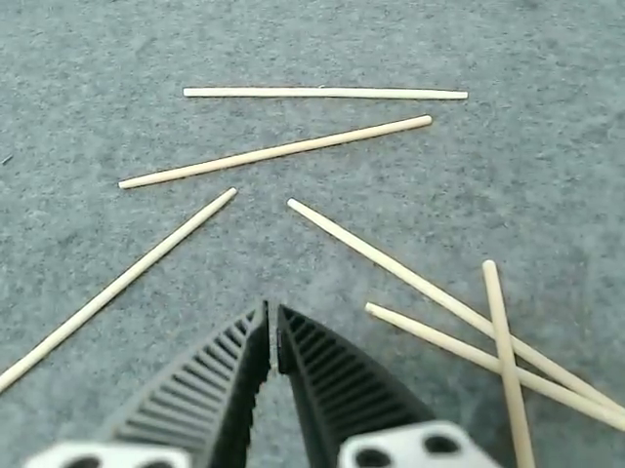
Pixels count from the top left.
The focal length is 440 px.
| dist the spot at (395, 405) to the spot at (604, 45) (mm) | 246 |
| the spot at (395, 405) range from camera (mm) | 87 |
| farther item, the spot at (601, 66) vs the spot at (306, 202) | spot at (601, 66) |
| the spot at (604, 45) z distance from camera (mm) | 236 |
